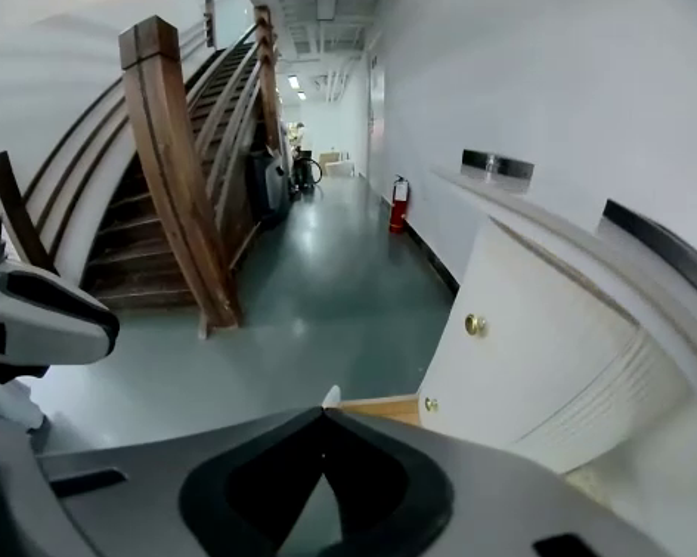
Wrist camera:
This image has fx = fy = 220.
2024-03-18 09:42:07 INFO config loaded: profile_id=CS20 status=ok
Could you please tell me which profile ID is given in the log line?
The profile ID in the log line is CS20.
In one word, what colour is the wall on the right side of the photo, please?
White
what depth is the wooden staircase at (177, 151) at
(Unit: meters) Number only.
0.590
From the camera's point of view, is the point at (431, 145) or the point at (430, 398) farther away?
point at (431, 145)
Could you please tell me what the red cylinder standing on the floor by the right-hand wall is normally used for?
It is normally used for putting out small fires.
Is the point at (445, 305) nearer to the camera than the point at (266, 347), or the other way round?
point at (266, 347)
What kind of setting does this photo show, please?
An indoor hallway
